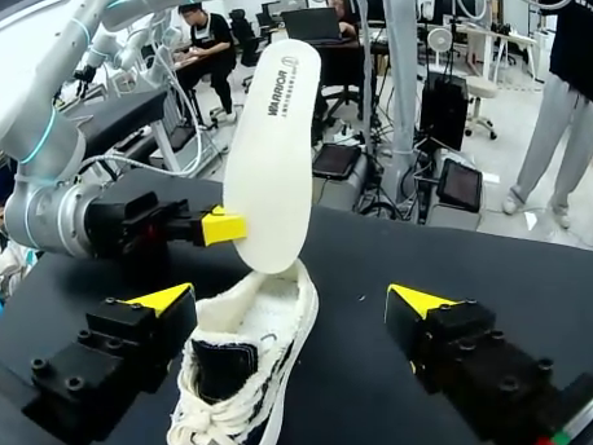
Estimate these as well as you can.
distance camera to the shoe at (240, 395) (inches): 5.9
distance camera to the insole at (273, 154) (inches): 9.5
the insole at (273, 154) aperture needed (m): 0.076
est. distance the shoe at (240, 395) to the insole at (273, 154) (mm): 199
